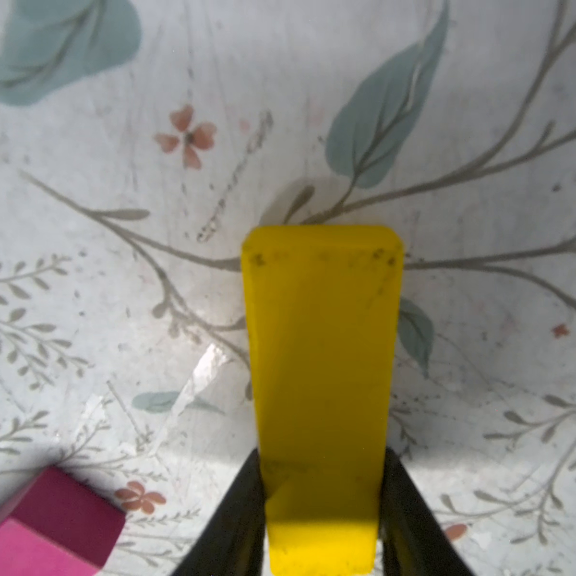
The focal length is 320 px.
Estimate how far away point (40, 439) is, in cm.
9.1
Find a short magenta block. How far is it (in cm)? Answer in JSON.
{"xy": [54, 531], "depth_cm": 8.7}
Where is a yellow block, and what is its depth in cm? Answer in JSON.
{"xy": [319, 481], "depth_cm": 8.0}
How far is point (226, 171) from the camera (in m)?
0.067
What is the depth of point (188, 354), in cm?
8.1
